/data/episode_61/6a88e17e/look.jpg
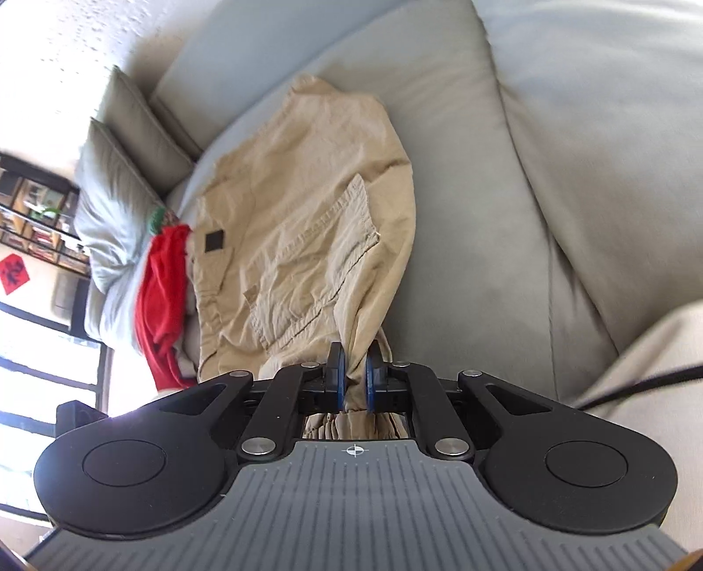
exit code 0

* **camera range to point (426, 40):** 13.4 inches
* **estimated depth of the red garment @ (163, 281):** 15.3 inches
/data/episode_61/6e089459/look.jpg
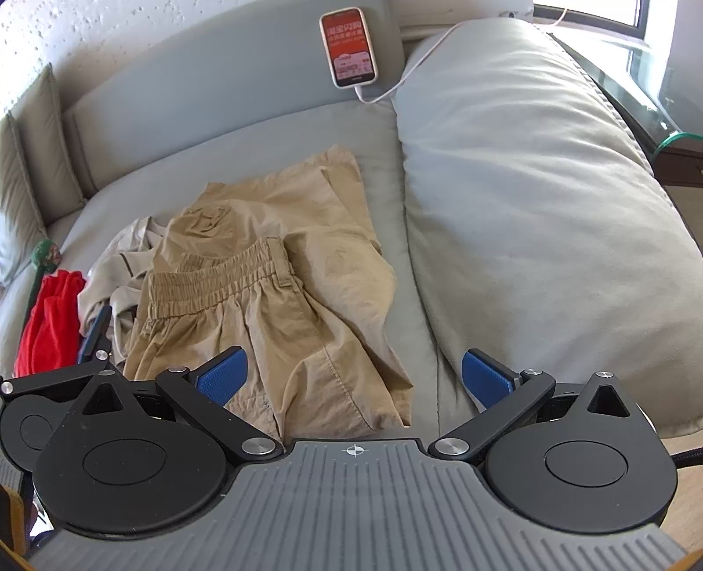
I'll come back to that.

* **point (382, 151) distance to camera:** 18.1 inches
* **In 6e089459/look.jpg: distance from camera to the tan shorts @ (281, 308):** 10.5 inches
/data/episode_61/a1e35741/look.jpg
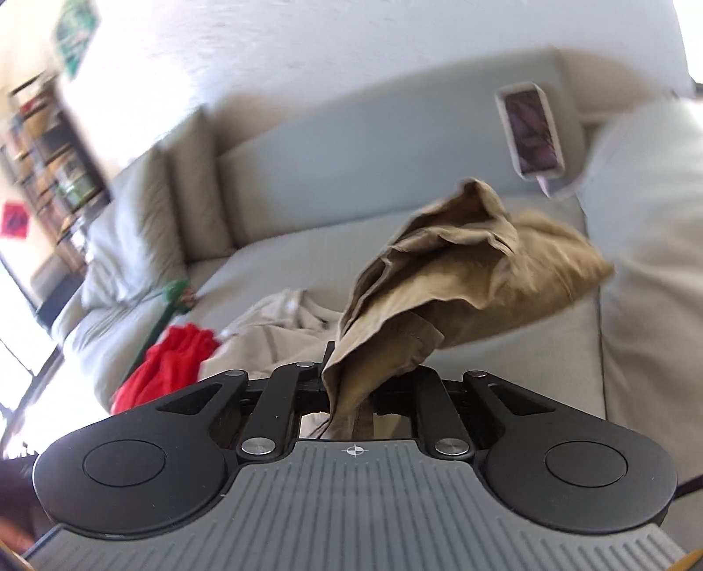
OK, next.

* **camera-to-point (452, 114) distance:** 20.7 inches
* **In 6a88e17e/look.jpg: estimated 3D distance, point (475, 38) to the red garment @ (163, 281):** 19.9 inches
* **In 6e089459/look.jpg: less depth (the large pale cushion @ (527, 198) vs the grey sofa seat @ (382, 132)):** The large pale cushion
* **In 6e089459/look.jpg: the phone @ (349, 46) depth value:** 19.4 inches
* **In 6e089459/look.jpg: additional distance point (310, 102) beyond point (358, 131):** 3.0 inches
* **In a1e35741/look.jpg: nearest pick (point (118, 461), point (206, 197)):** Point (118, 461)
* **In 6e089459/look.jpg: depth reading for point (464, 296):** 10.9 inches
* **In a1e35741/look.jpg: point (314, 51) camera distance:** 25.7 inches
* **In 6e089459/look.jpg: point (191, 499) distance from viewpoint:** 1.5 inches
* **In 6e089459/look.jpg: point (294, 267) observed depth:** 12.0 inches
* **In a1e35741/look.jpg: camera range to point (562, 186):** 17.7 inches
